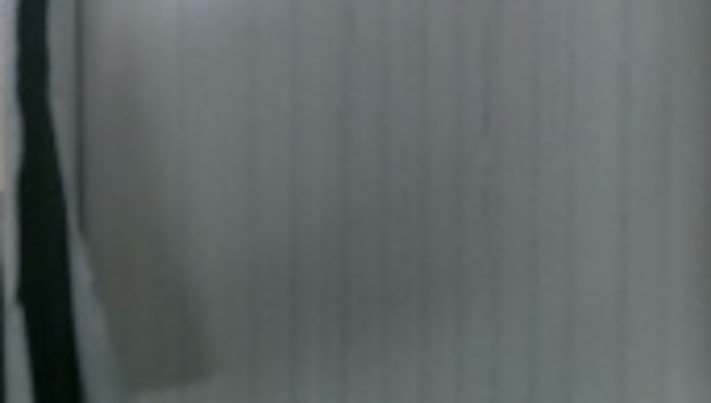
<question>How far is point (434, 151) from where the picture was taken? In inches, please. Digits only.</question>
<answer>2.7</answer>
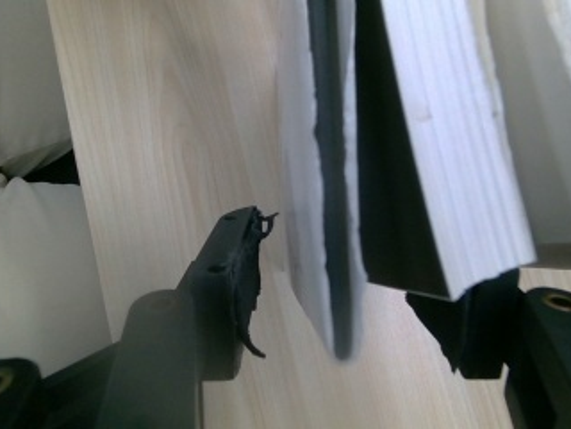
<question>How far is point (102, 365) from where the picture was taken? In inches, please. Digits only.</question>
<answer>2.7</answer>
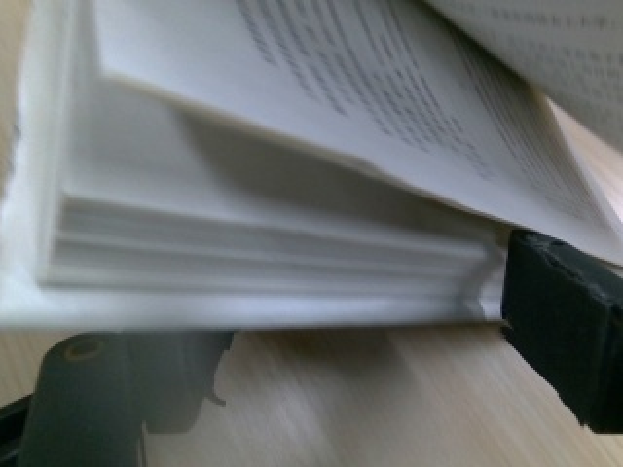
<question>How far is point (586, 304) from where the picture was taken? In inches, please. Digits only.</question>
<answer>2.7</answer>
